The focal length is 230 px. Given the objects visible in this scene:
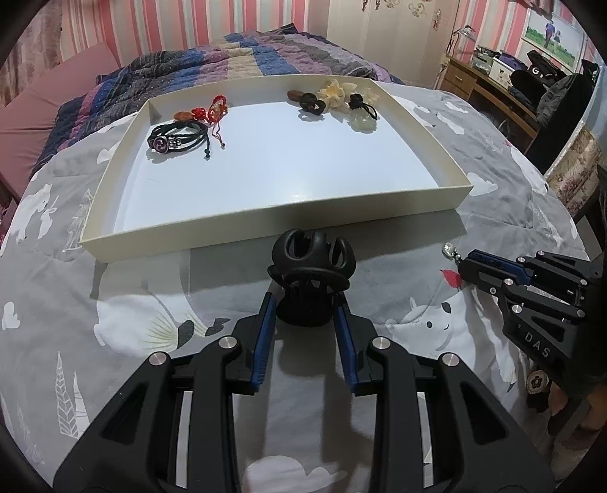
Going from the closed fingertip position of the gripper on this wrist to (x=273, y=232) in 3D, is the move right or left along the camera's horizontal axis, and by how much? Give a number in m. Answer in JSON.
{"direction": "left", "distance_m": 0.020}

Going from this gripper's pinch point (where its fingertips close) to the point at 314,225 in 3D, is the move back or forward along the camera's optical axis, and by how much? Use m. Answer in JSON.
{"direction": "forward", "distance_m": 0.034}

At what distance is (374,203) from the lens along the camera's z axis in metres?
0.158

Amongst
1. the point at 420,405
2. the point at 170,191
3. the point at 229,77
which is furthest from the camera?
the point at 229,77

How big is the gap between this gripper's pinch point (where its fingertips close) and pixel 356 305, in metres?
0.037

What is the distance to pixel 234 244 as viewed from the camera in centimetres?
16.0

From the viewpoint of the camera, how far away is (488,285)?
0.129 m

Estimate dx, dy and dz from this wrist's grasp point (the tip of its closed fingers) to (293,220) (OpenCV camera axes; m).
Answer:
(-0.006, -0.049, 0.023)

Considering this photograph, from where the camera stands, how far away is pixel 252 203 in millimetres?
180

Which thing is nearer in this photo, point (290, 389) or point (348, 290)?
point (290, 389)

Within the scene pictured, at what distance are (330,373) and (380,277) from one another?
0.240ft

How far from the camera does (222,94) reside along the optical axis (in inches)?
10.10

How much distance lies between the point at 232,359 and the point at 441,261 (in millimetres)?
168

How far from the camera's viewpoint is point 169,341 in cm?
12.1

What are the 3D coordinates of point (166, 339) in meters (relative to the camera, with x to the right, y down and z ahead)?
(-0.087, 0.062, 0.121)

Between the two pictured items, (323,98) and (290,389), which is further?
(323,98)

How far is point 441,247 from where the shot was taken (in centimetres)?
17.2

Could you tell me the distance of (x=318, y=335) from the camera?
0.132 metres

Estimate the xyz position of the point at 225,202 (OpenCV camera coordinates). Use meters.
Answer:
(-0.062, -0.031, 0.179)

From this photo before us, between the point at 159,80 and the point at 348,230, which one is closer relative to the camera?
the point at 348,230

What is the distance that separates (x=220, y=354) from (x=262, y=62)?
1358 millimetres

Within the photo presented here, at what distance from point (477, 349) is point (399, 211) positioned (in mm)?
129

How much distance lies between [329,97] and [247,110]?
0.348 ft

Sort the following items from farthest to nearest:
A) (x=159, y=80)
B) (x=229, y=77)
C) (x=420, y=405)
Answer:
1. (x=159, y=80)
2. (x=229, y=77)
3. (x=420, y=405)

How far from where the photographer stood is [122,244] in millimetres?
127

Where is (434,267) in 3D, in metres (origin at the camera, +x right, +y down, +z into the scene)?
(0.102, 0.020, 0.162)

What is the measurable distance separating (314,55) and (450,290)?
147.3cm
